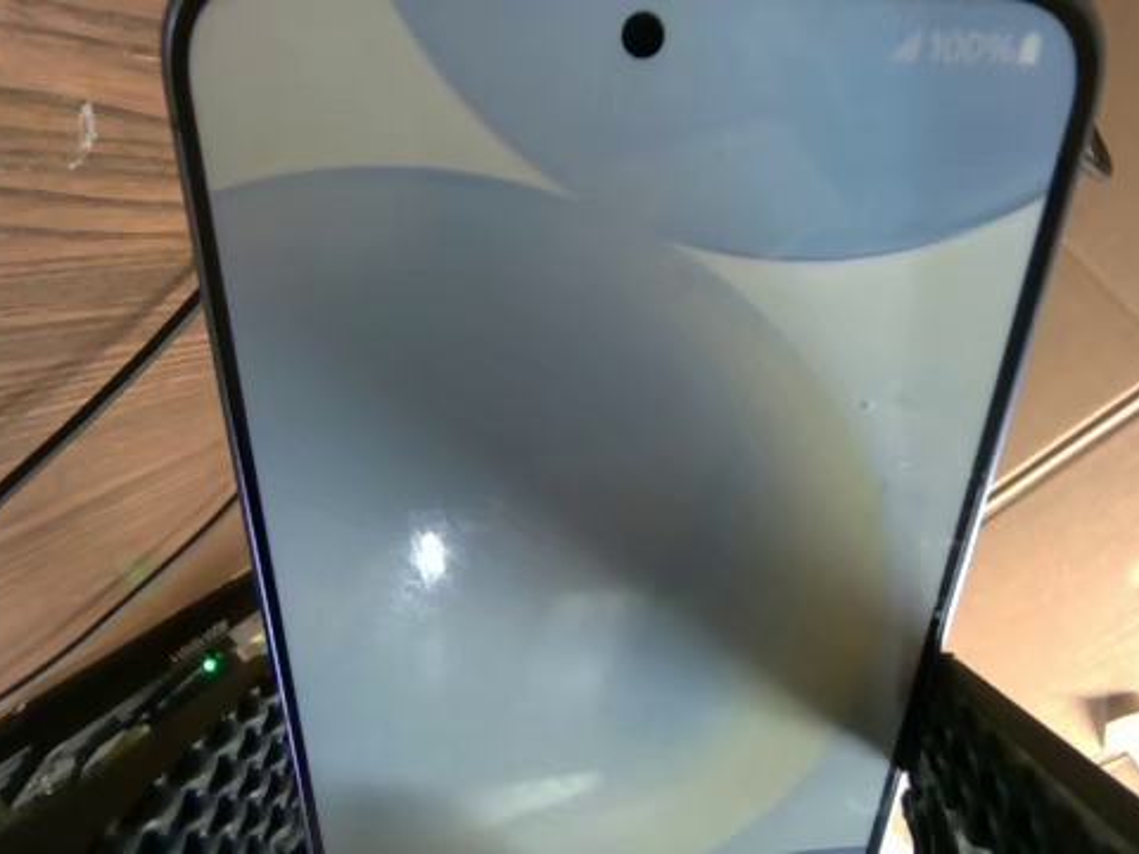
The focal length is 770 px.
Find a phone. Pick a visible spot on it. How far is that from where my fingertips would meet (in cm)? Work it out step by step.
Where the fingertips would meet: at (573, 701), depth ≈ 9.5 cm
Phone: at (622, 245), depth ≈ 7.2 cm
Ahead = object depth − fingertip depth = 7.2 − 9.5 = -2.3 cm
Right of the fingertips ≈ 0.5 cm
Down from the fingertips ≈ -5.1 cm
Distance = √(ahead² + right² + down²) = √((-2.3)² + 0.5² + (-5.1)²) = 5.6 cm
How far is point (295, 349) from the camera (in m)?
0.077
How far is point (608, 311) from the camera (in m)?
0.075
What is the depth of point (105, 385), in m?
0.223
